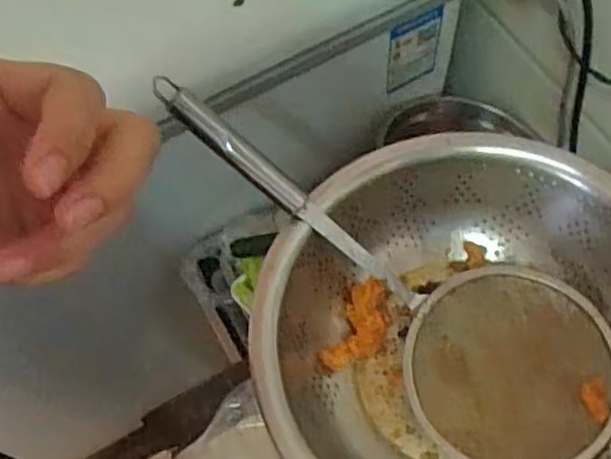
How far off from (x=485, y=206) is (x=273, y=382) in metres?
0.203

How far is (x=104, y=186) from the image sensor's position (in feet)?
0.718

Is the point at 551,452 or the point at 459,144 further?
the point at 459,144

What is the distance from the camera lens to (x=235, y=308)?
822mm

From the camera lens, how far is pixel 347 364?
47.4 cm

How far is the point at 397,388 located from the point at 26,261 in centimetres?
29.9

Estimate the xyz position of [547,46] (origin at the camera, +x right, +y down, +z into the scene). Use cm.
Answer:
(29.2, -22.1, 83.0)

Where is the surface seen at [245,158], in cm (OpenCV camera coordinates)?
(-3.8, -4.5, 43.7)

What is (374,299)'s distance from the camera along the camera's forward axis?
19.33 inches

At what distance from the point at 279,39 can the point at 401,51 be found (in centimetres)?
15.0

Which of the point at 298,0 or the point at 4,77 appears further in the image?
the point at 298,0

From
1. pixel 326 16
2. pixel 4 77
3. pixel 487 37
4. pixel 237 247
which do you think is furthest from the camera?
pixel 487 37

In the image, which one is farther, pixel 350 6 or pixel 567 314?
pixel 350 6

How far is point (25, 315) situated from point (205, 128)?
0.579 meters

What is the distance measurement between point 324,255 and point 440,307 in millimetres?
89

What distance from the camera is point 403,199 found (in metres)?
0.494

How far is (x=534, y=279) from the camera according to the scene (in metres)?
0.477

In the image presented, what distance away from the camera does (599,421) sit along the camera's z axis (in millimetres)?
430

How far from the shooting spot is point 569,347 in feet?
1.517

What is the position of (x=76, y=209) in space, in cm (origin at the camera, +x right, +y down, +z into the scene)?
(-7.2, -0.6, 21.9)

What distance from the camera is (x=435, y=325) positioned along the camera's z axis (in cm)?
47.7

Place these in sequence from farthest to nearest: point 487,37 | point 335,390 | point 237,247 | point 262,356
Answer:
point 487,37
point 237,247
point 335,390
point 262,356
